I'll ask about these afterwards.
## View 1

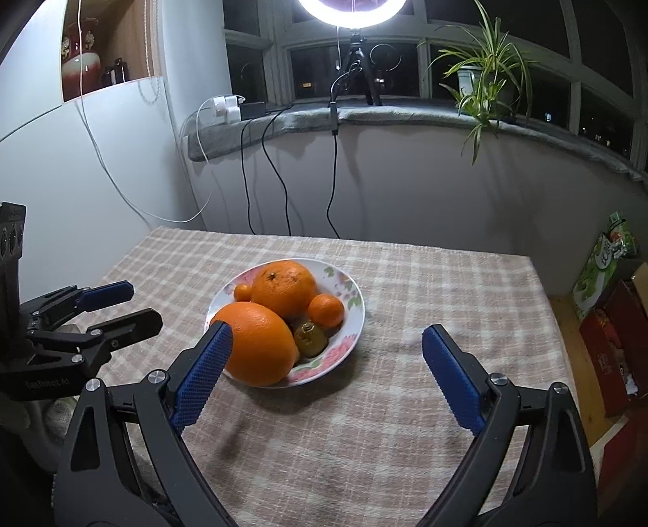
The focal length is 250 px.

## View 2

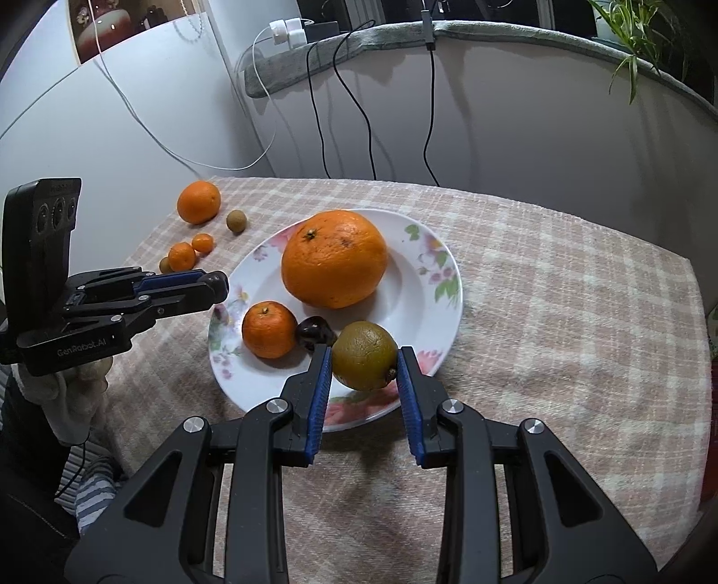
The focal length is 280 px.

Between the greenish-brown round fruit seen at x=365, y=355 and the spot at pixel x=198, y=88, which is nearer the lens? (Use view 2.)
The greenish-brown round fruit seen at x=365, y=355
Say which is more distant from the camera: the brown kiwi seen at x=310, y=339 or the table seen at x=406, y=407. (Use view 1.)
The brown kiwi
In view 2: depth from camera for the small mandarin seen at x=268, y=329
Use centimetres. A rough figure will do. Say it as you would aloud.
Sixteen centimetres
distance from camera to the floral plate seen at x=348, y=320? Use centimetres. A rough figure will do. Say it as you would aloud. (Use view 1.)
Twenty-six centimetres
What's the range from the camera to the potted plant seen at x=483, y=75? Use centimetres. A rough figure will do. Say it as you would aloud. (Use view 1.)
Twenty-seven centimetres
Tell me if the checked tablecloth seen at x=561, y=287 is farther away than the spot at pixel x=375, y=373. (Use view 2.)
Yes
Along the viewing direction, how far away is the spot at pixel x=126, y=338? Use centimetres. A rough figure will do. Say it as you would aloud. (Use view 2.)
Eleven centimetres
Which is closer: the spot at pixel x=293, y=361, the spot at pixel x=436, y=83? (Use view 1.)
The spot at pixel x=293, y=361
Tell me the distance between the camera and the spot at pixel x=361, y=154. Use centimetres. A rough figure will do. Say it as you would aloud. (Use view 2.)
Fifty-one centimetres
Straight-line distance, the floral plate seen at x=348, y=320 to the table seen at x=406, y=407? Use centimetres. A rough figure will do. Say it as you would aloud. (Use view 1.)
Eleven centimetres
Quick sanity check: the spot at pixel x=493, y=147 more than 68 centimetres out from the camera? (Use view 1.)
No
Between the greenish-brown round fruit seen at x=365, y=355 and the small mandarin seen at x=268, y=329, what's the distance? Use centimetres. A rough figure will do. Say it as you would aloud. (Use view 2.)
Eight centimetres
